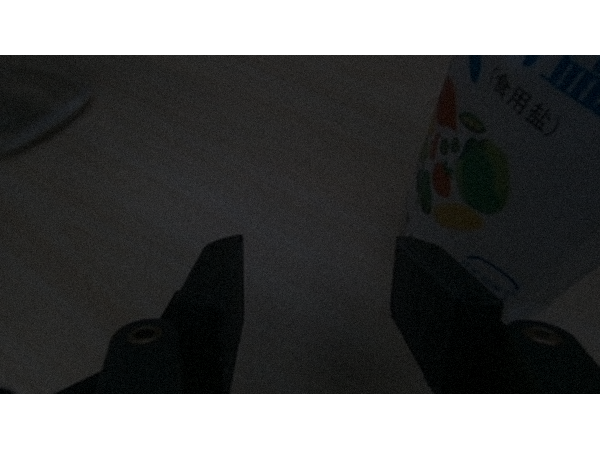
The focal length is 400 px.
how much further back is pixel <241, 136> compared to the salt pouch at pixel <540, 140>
~5.0 inches
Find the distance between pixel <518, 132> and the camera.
~3.5 inches
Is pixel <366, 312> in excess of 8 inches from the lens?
no
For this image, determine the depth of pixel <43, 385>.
~5.1 inches
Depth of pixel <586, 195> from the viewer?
~3.3 inches
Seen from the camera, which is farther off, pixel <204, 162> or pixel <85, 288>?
pixel <204, 162>
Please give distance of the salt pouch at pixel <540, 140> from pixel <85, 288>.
~6.2 inches
